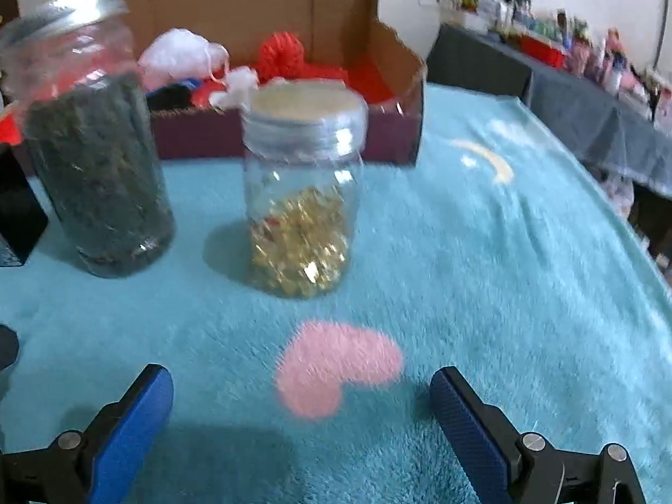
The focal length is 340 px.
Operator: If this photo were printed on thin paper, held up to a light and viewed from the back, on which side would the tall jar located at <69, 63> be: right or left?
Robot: right
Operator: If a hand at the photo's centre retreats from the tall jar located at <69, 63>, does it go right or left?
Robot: right
